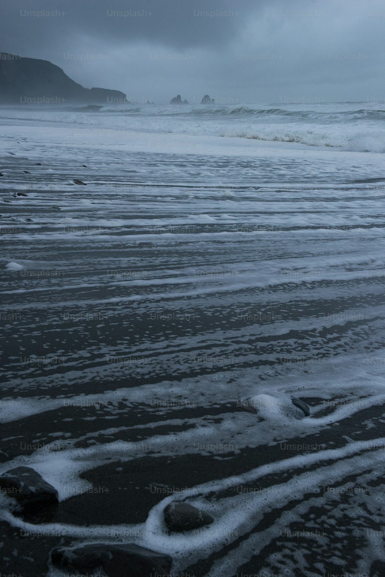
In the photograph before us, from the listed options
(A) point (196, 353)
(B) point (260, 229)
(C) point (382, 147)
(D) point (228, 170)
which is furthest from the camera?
(C) point (382, 147)

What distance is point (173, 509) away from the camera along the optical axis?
1173 millimetres

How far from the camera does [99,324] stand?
2.25 meters

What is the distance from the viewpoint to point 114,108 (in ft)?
177

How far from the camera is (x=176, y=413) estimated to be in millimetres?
1624

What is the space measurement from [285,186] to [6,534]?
22.6 feet

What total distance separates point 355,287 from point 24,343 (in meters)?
2.09

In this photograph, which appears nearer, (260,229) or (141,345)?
(141,345)

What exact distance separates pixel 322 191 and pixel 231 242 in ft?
12.1

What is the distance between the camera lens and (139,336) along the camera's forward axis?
217 cm

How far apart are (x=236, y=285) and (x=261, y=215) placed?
2.38 meters

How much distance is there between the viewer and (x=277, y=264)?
342 cm

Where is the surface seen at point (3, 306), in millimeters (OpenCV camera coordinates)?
(-1000, 97, 2393)

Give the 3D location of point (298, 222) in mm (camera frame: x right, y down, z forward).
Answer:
(1149, -715, 4898)

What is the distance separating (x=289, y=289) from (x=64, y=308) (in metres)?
1.42

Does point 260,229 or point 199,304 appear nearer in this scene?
point 199,304

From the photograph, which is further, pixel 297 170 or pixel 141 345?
pixel 297 170

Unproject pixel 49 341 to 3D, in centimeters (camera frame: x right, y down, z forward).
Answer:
(-65, 24, 205)

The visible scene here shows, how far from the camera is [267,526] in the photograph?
1185mm

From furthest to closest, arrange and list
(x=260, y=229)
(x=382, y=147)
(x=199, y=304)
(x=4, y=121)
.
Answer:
(x=4, y=121)
(x=382, y=147)
(x=260, y=229)
(x=199, y=304)

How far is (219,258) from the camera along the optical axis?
350 centimetres

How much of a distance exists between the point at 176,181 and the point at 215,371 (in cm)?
553

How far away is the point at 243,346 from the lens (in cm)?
214
